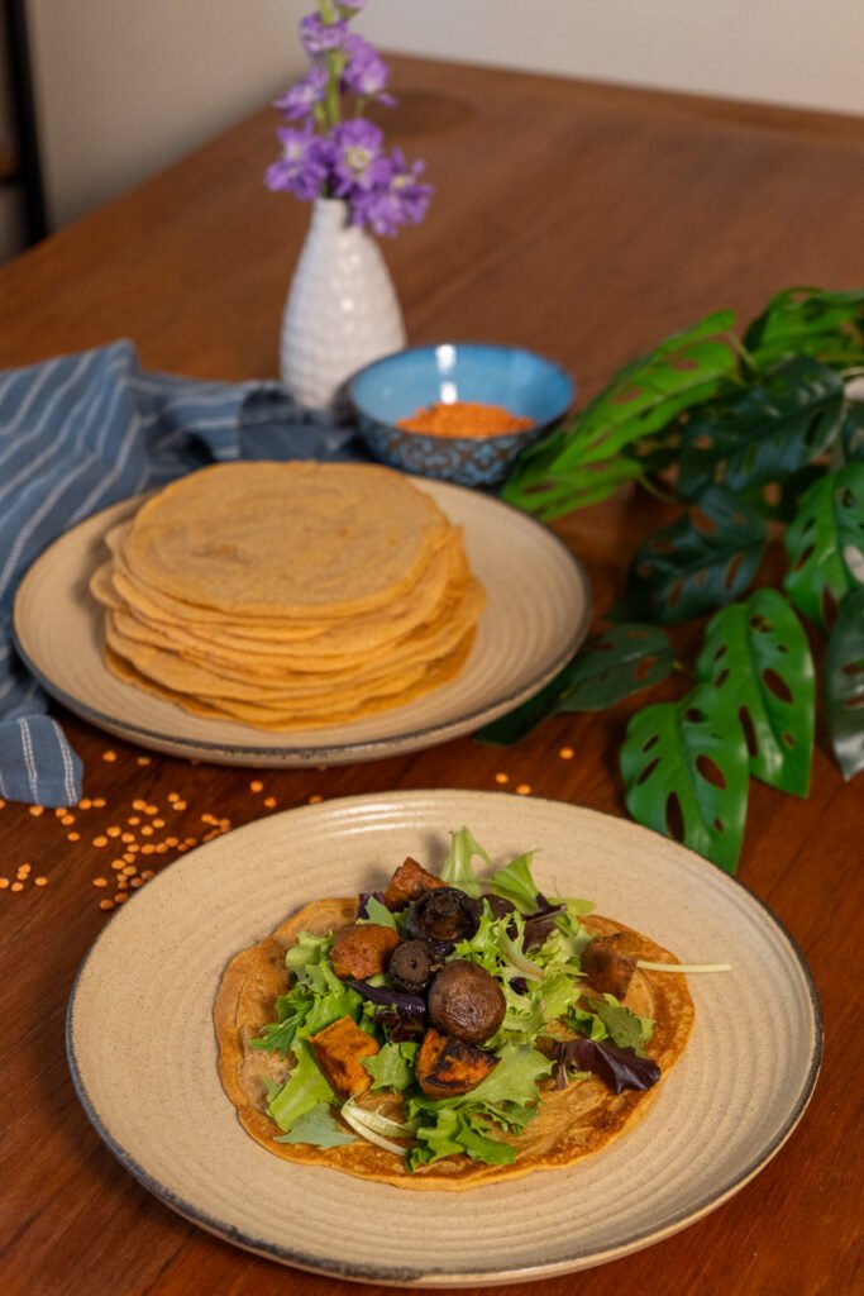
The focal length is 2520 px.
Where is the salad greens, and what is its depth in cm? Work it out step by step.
Location: (394, 1058)
Opposite edges: (270, 1109), (581, 968)
Size in pixels = sqrt((581 - 270)^2 + (1109 - 968)^2) = 341 px
Real size: about 12.2 cm
Distance = focal length * real size / size in pixels = 2520 * 12.2 / 341 = 90.2 cm
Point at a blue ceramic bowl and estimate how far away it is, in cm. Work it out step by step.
Location: (456, 384)
Opposite edges: (358, 415), (573, 394)
Size in pixels = sqrt((573 - 358)^2 + (415 - 394)^2) = 216 px
Real size: about 11.6 cm
Distance = focal length * real size / size in pixels = 2520 * 11.6 / 216 = 135.3 cm
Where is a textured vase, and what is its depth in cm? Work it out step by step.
Location: (337, 308)
Opposite edges: (321, 409), (344, 204)
Size in pixels = sqrt((344 - 321)^2 + (409 - 204)^2) = 206 px
Real size: about 11.1 cm
Distance = focal length * real size / size in pixels = 2520 * 11.1 / 206 = 135.8 cm
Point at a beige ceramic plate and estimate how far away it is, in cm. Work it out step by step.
Location: (383, 1221)
Opposite edges: (67, 1034), (819, 1056)
Size in pixels = sqrt((819 - 67)^2 + (1056 - 1034)^2) = 752 px
Real size: about 27.0 cm
Distance = focal length * real size / size in pixels = 2520 * 27.0 / 752 = 90.5 cm
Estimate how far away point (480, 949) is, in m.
0.91
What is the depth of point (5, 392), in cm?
130.2
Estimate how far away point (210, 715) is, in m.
1.09
